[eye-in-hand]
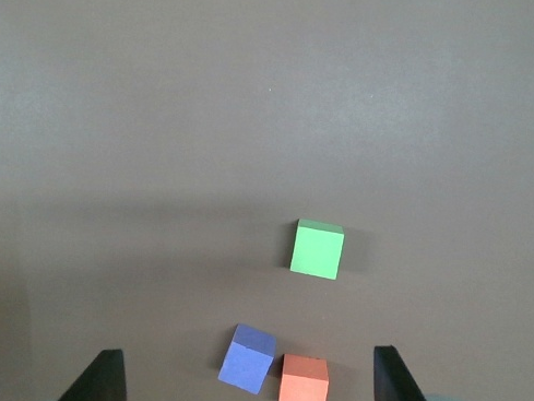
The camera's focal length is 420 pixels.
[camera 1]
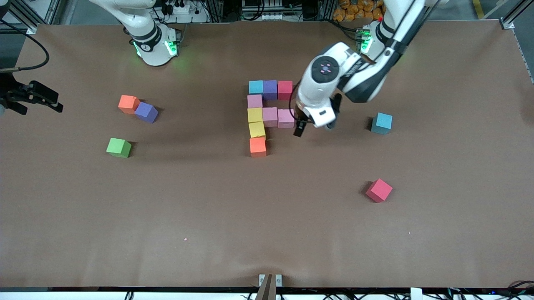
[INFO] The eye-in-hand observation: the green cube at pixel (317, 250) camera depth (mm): 536
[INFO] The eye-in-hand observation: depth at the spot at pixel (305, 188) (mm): 582
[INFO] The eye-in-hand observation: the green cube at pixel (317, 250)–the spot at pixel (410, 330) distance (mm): 198
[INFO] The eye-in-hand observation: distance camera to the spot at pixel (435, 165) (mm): 568
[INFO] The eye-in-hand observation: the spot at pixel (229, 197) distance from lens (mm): 590
